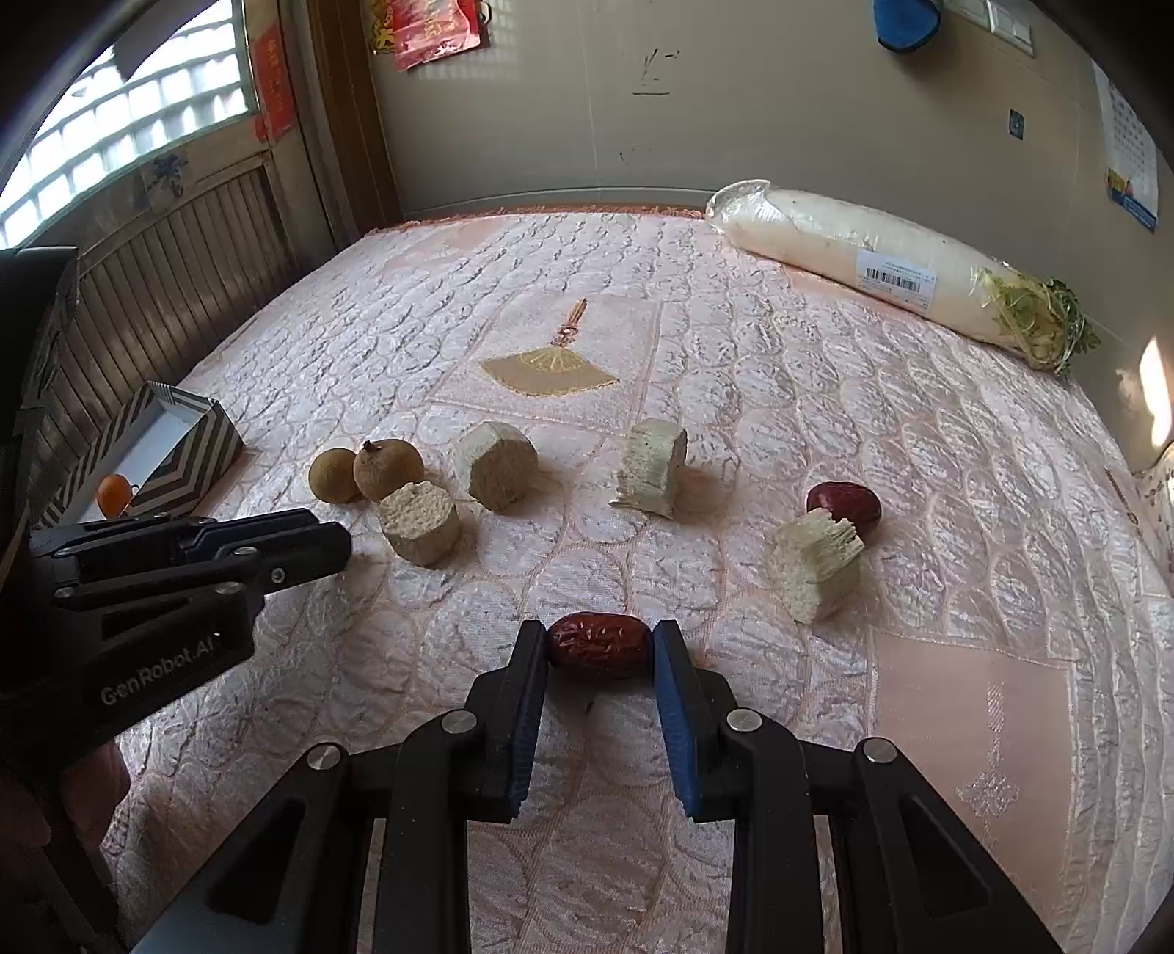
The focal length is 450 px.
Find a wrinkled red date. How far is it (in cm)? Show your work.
Pixel: (588, 643)
Endpoints: (599, 613), (599, 679)
Apparent size = 679 − 613 = 66 px
Real size ≈ 1.8 cm
Distance from the camera = focal length × real size ÷ apparent size = 450 × 1.8 ÷ 66 = 12.3 cm
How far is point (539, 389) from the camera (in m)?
0.210
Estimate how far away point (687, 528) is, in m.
0.153
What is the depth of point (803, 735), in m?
0.106
